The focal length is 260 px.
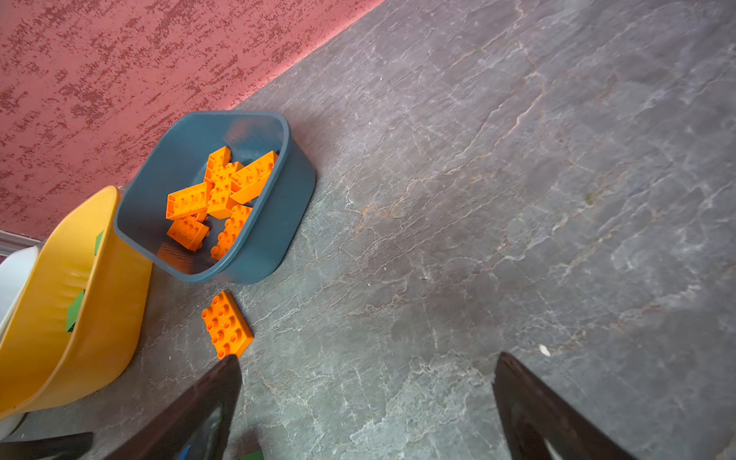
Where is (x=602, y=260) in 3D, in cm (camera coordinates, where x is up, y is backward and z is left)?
(-2.1, -15.8, -14.6)

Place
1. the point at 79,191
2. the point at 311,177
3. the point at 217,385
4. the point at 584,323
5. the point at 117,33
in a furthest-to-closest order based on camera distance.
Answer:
the point at 79,191 > the point at 117,33 > the point at 311,177 > the point at 584,323 > the point at 217,385

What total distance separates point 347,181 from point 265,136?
0.373 feet

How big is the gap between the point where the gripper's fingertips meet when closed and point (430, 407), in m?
0.10

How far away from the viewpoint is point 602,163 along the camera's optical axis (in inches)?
7.00

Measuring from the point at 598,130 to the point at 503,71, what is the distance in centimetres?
9.6

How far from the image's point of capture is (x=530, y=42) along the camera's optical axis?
241 mm

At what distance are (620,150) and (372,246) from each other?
187 millimetres

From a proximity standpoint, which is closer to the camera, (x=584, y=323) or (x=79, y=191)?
(x=584, y=323)

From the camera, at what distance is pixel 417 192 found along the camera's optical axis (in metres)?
0.23

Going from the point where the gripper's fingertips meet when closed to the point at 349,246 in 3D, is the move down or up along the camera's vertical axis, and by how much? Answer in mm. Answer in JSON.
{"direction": "up", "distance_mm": 31}

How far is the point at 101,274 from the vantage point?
0.925ft

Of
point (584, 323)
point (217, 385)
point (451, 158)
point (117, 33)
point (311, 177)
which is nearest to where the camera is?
point (217, 385)

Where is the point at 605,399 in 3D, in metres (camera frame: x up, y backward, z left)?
(-0.086, -0.135, -0.127)

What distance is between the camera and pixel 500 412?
0.09 metres

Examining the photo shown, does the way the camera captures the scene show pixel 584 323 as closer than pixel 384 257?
Yes

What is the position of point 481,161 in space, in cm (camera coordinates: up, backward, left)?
(4.8, -21.5, -9.8)

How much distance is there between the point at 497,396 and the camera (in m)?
0.09

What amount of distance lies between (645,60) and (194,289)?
1.508ft

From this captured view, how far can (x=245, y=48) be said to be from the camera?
40.3 centimetres

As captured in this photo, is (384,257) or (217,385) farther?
(384,257)

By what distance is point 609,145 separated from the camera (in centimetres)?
18.0

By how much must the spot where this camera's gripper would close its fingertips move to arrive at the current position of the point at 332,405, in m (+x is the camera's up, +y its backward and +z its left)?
(-0.075, -0.096, 0.021)

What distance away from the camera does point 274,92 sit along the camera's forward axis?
1.311 feet

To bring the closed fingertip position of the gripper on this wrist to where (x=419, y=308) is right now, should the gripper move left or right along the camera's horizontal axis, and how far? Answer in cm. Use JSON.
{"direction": "right", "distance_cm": 4.3}

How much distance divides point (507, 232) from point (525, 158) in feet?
0.20

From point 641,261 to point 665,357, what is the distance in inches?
1.87
